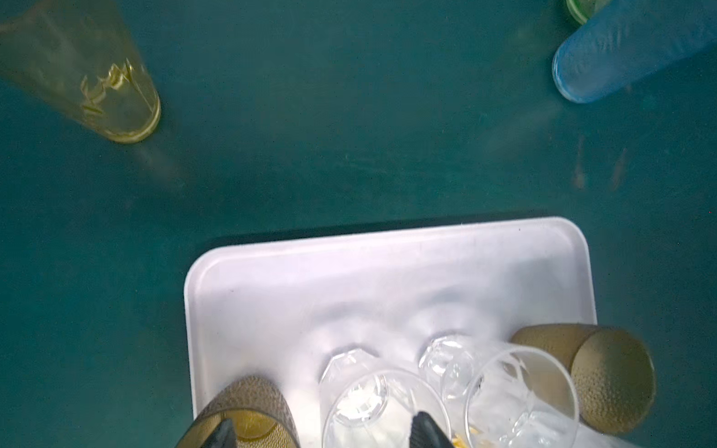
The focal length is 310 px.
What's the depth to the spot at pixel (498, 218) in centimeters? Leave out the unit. 33
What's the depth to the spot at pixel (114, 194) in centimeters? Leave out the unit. 24
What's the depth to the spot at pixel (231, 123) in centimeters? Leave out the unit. 27
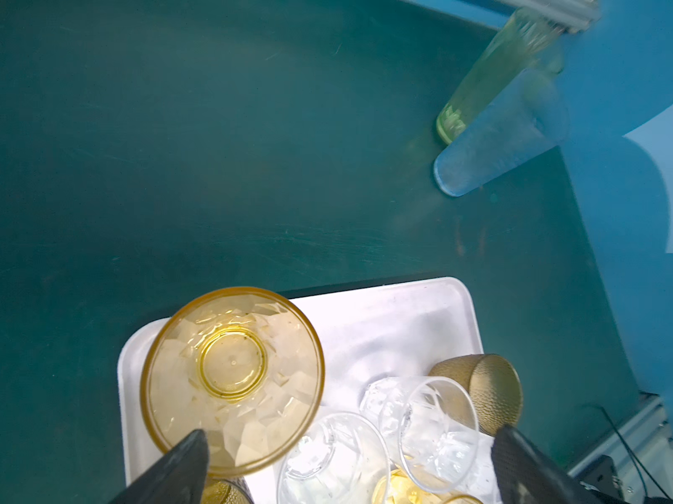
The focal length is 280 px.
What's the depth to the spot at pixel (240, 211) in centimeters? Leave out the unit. 30
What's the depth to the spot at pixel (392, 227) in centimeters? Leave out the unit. 36
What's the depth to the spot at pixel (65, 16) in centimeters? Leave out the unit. 29
